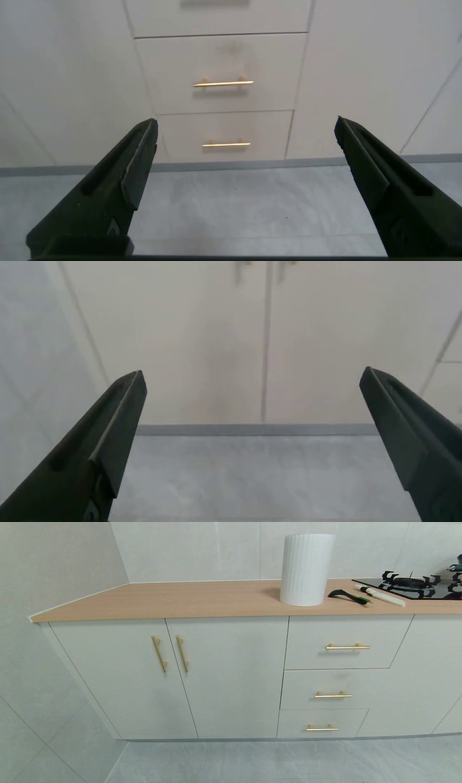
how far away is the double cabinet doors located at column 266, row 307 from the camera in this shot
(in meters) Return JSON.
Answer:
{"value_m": 0.585}
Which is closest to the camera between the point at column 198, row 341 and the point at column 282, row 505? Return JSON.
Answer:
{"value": "point at column 198, row 341"}
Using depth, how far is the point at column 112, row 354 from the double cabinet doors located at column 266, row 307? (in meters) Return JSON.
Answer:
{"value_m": 0.358}
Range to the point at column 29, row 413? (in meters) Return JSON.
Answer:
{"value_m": 0.521}
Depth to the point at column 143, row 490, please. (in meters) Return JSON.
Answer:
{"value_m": 0.794}
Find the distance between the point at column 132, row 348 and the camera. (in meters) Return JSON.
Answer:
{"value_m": 0.657}
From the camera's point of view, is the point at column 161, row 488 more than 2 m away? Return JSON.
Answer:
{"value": false}
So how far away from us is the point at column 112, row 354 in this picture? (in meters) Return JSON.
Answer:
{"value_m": 0.669}
